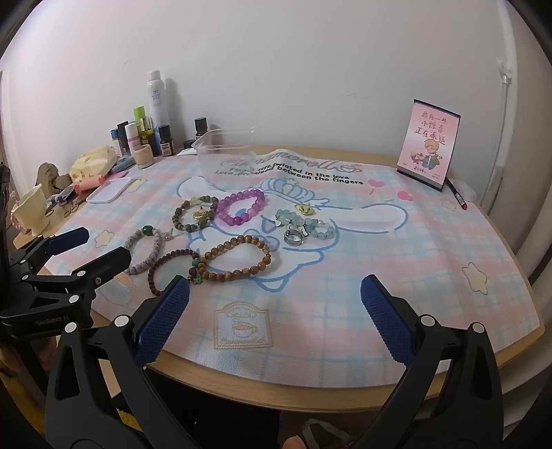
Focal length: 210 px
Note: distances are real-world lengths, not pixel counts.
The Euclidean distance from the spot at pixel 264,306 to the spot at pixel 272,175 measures 22 cm.
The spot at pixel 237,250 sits 21 cm from the camera.
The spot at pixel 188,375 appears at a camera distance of 11 cm.
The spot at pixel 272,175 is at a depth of 34 cm.
